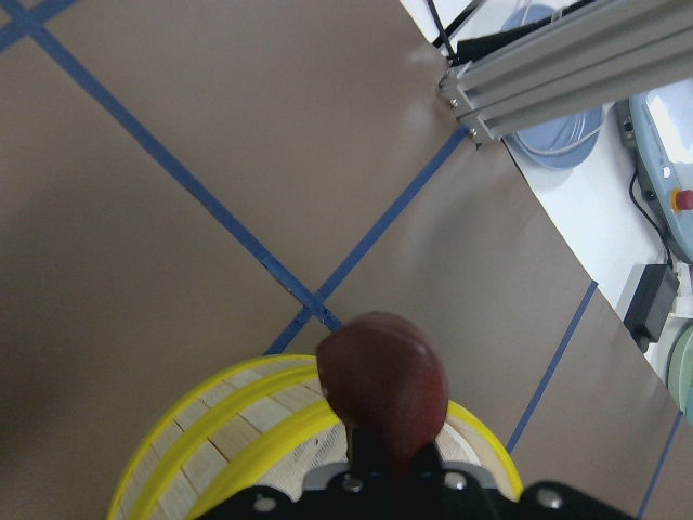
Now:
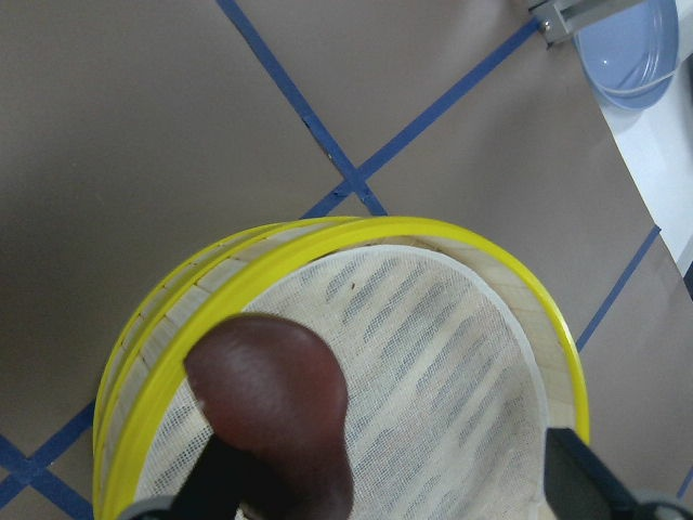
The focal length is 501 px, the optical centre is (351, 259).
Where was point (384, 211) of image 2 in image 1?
[343, 326]
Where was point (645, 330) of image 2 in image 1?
[592, 377]
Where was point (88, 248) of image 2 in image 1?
[81, 420]
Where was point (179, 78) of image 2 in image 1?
[146, 252]
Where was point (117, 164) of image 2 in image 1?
[99, 340]
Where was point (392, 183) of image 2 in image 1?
[347, 300]
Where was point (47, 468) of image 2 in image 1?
out of view
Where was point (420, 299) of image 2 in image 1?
hidden
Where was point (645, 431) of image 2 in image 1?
[601, 467]
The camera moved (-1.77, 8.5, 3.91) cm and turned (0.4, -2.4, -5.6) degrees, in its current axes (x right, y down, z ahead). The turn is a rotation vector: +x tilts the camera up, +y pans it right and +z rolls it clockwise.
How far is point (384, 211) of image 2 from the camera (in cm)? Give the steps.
Same point in image 1: (343, 326)
Lens distortion: small
Corrected for the turn = (343, 326) rotated by (-0.4, 2.4, 5.6) degrees = (357, 329)
Disparity in y = 329 − 211 = 118 px
Pixels from centre = 329 − 259 = 70 px
Depth = (focal length × move down − pixels from centre × move ahead) ÷ disparity = (501 × 8.5 − 70 × 3.91) ÷ 118 = (4258.5 − 273.7) ÷ 118 = 3984.8 ÷ 118 = 33.8 cm
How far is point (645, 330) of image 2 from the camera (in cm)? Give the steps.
Same point in image 1: (592, 377)
Lens distortion: small
Corrected for the turn = (592, 377) rotated by (-0.4, 2.4, 5.6) degrees = (606, 408)
Disparity in y = 408 − 330 = 78 px
Pixels from centre = 408 − 259 = 149 px
Depth = (focal length × move down − pixels from centre × move ahead) ÷ disparity = (501 × 8.5 − 149 × 3.91) ÷ 78 = (4258.5 − 582.59) ÷ 78 = 3675.91 ÷ 78 = 47.1 cm
